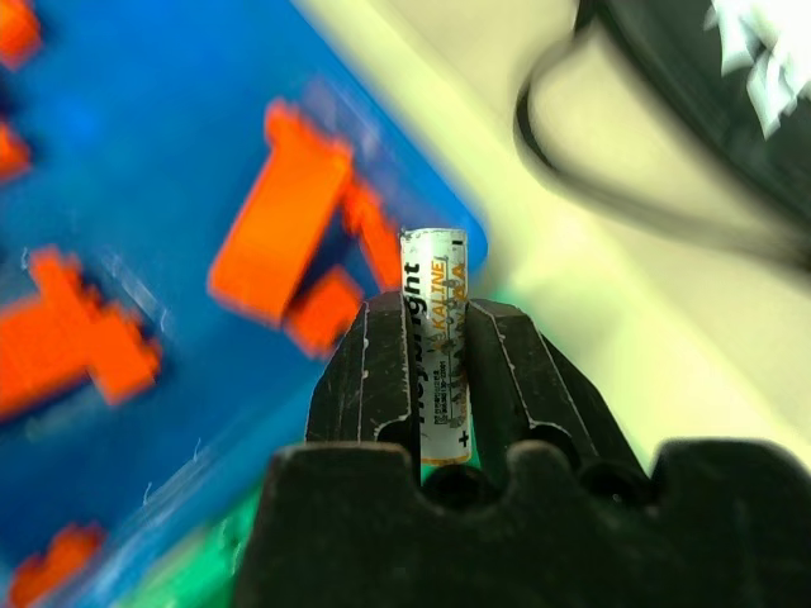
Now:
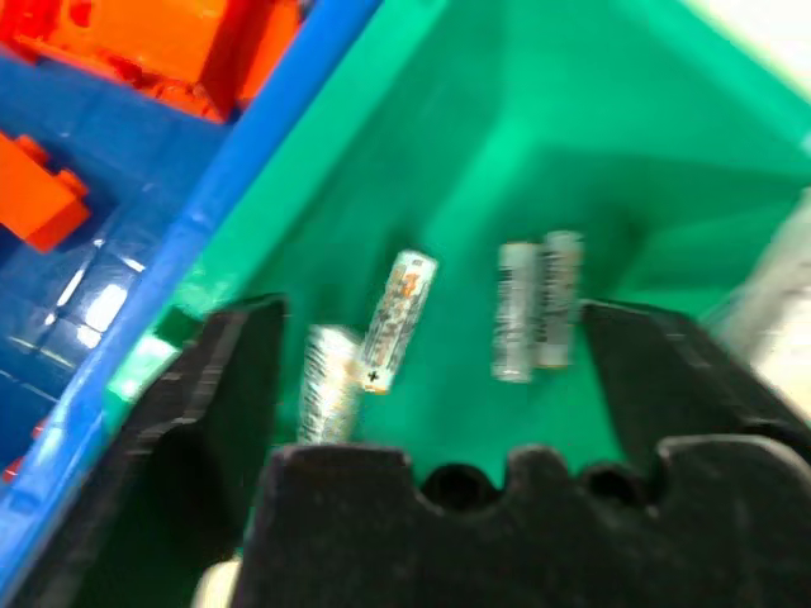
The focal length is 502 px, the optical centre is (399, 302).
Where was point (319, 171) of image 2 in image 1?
hidden
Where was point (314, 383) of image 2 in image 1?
hidden
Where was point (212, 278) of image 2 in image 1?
hidden
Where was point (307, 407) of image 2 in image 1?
hidden
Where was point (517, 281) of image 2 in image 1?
hidden
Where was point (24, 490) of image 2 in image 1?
out of view
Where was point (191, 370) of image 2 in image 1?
on the gripper
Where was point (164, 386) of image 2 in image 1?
on the gripper
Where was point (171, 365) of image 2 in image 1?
on the gripper
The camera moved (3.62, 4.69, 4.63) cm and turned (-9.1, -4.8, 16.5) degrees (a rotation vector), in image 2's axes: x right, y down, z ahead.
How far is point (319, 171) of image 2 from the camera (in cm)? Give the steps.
In image 1: hidden, so can't triangulate
Estimated depth ≈ 10.5 cm
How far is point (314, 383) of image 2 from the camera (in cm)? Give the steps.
In image 1: hidden, so can't triangulate
Estimated depth ≈ 16.1 cm
